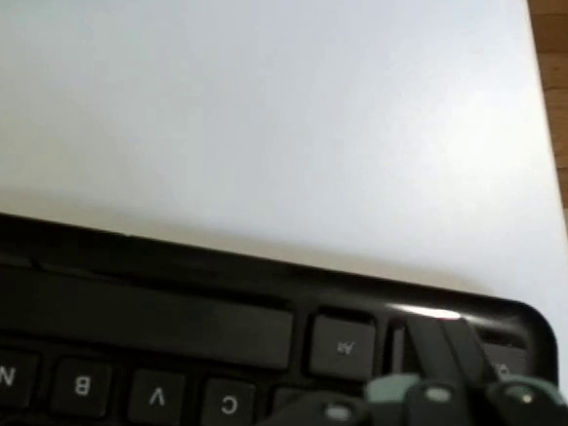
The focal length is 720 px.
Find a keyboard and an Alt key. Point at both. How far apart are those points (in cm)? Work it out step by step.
Keyboard: at (48, 379), depth: about 18.6 cm
Alt key: at (343, 346), depth: about 20.3 cm
Offset in the image plane: about 7.8 cm
Depth offset = 20.3 - 18.6 = 1.7 cm
Straight-line distance = sqrt(offset in the image plane^2 + depth offset^2) = sqrt(7.8^2 + 1.7^2) = 8.0 cm
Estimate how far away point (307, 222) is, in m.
0.23
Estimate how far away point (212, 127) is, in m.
0.23
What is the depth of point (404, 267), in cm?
22.9
